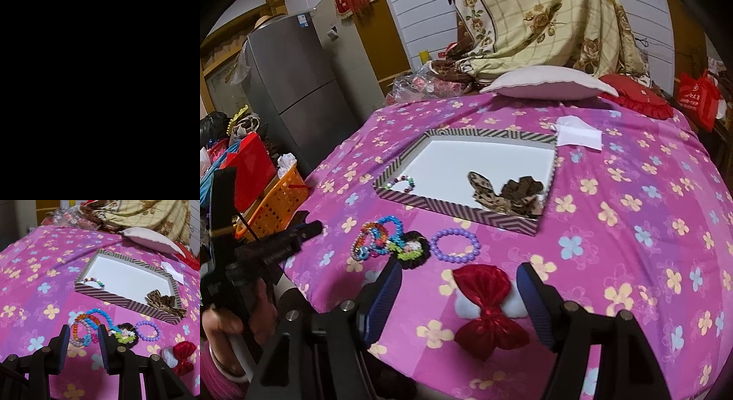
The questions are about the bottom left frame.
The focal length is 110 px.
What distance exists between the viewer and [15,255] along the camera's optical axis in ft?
1.325

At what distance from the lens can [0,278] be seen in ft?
0.971

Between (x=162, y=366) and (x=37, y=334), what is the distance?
0.788 ft

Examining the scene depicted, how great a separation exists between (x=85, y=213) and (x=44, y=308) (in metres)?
0.907

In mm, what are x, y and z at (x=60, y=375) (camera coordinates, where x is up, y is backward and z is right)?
(-146, -173, -70)

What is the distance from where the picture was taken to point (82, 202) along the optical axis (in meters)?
0.862

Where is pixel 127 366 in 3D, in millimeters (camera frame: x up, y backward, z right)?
(-42, -63, 19)

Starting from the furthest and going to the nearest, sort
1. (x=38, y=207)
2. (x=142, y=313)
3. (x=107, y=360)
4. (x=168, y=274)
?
(x=38, y=207)
(x=168, y=274)
(x=142, y=313)
(x=107, y=360)

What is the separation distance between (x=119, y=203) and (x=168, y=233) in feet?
1.798

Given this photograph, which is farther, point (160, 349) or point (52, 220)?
point (52, 220)

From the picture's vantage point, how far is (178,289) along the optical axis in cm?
41.1

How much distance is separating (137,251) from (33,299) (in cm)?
57.2

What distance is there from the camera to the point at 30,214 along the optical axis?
3.240 feet

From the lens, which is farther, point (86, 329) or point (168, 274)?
point (168, 274)

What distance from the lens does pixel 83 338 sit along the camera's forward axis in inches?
9.14

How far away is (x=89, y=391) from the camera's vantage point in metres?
0.163

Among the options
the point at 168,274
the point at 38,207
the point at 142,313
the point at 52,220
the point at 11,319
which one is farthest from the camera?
the point at 38,207

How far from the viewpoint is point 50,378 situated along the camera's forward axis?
0.164m

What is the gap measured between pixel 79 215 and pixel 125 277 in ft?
2.555

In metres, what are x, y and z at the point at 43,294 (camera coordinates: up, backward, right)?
(0.015, -0.289, -0.157)

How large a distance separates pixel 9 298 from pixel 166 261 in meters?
0.762

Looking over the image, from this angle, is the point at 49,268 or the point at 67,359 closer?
the point at 67,359

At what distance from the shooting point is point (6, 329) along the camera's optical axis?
200mm
